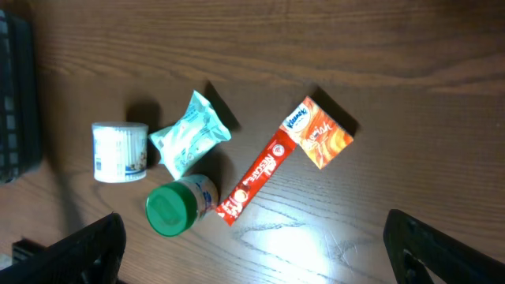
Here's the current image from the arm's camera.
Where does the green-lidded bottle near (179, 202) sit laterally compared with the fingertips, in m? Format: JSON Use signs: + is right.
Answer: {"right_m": -0.087}
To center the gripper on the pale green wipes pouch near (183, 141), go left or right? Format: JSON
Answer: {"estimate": "left"}
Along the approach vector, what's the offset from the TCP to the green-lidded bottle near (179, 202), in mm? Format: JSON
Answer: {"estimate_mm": 179}
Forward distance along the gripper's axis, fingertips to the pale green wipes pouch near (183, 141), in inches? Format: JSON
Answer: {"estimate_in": 10.2}
